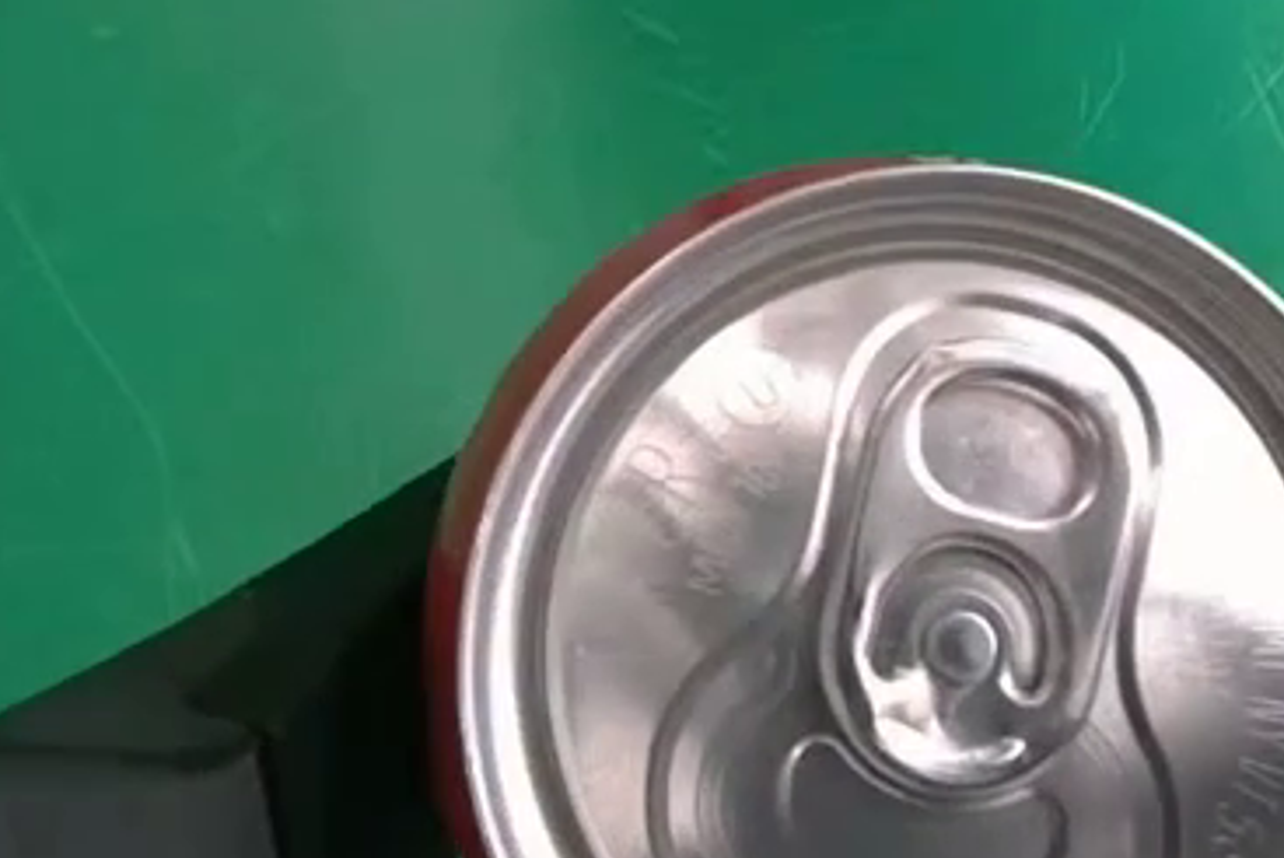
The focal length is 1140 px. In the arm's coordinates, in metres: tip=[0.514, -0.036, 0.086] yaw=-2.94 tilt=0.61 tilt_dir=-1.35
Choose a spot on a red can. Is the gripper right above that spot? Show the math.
Red can: pixel (939, 597)
Where the gripper would land: (893, 497)
Gap right in the image ≈ -0.001 m
Gap up in the image ≈ -0.009 m
Image right, in the arm's axes = (cos(yaw), sin(yaw)) = (cos(-2.94), sin(-2.94)) = (-0.980, -0.200)
Image up, in the arm's axes = (-sin(yaw), cos(yaw)) = (0.200, -0.980)
Move = gap right · image right + gap up · image up = -0.001 · (-0.980, -0.200) + (-0.009) · (0.200, -0.980) = (-0.001, 0.009) m
Goal = tip + move = (0.514, -0.036) + (-0.001, 0.009) = (0.513, -0.027) m
Distance to move = √((-0.001)² + 0.009²) = 0.009 m
Lined up (within 0.02 m)? 0.009 < 0.02, so yes
